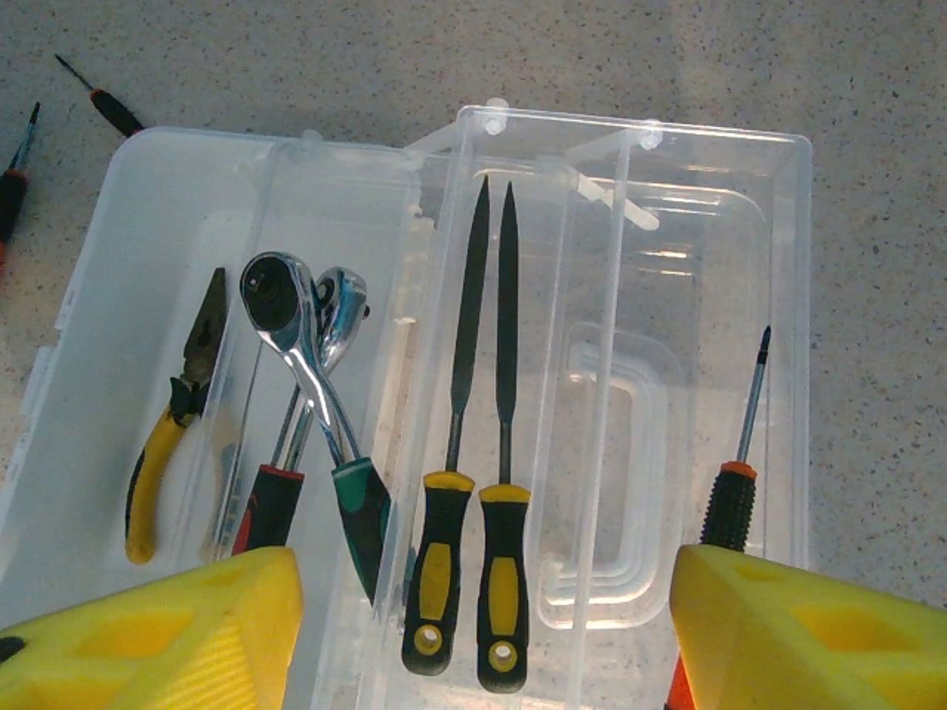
Prompt: How far is the open case at (111, 193) from the tool's pointing line, up or down, in the wrist camera image? Answer in inches. Format: JSON Positive means down.
Response: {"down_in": -0.9}

Prompt: Give the distance from the end effector fingertips to the lid at (739, 222). Answer in inches. Format: JSON
Response: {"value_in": 12.0}

Prompt: In this picture, how far from the camera is the open case at (111, 193)? Answer in inches. Format: JSON
Response: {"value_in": 11.0}

Prompt: If you want to line up with the open case at (111, 193), is it a left or a right move? Format: JSON
Response: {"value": "left"}

